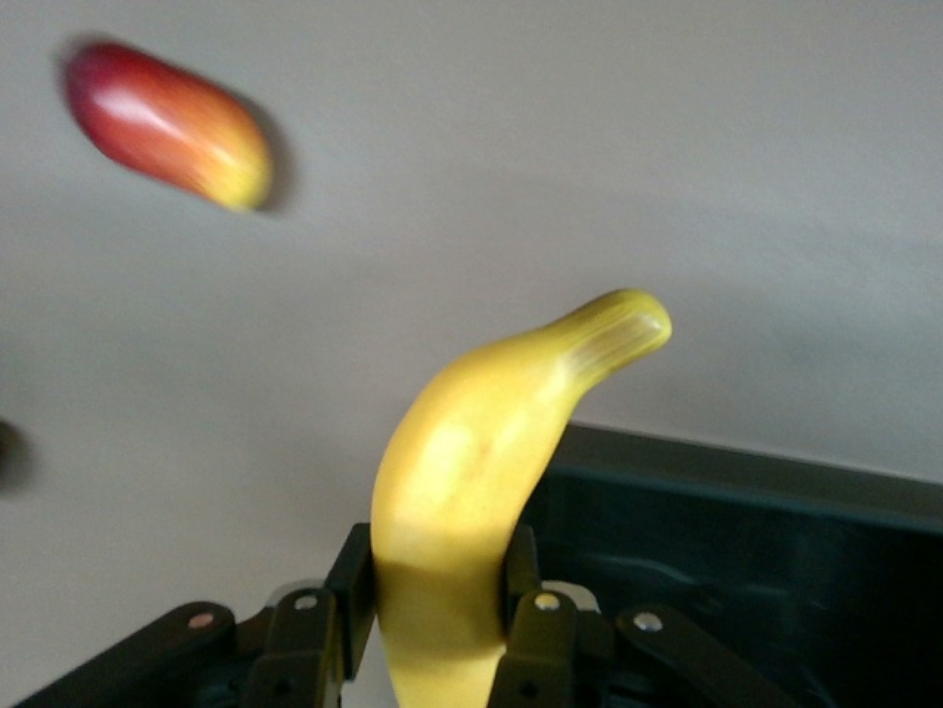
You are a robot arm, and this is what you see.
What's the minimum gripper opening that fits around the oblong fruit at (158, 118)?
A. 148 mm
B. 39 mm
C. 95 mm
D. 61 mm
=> D
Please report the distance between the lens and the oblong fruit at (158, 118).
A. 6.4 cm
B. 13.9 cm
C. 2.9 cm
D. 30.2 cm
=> D
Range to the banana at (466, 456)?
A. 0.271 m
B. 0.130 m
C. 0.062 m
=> B
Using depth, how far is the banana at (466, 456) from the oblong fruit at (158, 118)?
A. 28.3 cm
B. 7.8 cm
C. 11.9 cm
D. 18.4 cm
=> A
